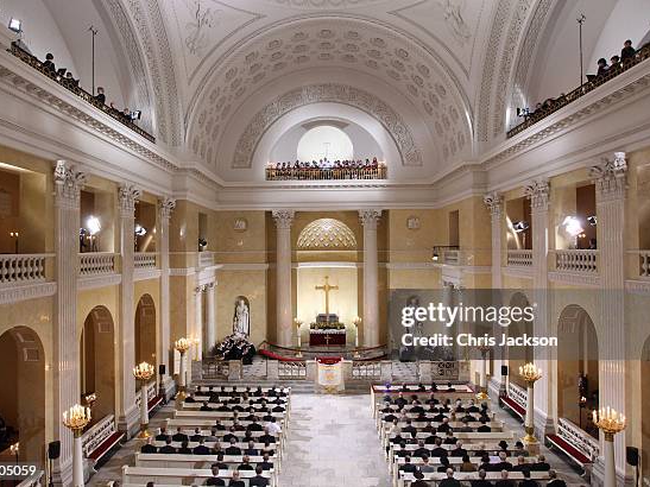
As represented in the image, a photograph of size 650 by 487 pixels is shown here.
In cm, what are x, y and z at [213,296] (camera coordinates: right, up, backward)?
(-527, -249, -2431)

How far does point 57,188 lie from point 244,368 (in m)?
12.8

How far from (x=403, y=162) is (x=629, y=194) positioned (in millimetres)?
14626

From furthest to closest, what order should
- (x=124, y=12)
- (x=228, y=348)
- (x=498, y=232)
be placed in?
(x=228, y=348), (x=498, y=232), (x=124, y=12)

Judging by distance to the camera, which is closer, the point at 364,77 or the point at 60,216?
the point at 60,216

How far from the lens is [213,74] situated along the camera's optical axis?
19.3m

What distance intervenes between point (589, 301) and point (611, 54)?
7407 millimetres

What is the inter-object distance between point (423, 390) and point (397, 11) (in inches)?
516

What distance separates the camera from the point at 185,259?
1950 centimetres

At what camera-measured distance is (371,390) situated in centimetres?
1910

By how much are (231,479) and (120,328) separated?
6.68 meters

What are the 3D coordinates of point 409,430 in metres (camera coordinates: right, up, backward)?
(2.19, -4.86, -13.43)

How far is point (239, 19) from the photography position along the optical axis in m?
17.8

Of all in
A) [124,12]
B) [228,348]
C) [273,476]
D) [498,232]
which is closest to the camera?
[273,476]

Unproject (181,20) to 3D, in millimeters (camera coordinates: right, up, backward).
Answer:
(-4737, 7339, -16972)

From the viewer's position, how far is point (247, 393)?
17.0 meters

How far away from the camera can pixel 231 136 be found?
24.8 meters

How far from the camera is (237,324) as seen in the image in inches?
996

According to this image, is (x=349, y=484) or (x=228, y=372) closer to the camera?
(x=349, y=484)

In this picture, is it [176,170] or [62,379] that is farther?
[176,170]

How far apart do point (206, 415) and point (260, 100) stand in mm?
15081

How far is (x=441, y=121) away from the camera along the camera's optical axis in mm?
22561

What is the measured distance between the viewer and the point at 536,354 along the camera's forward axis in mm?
15710
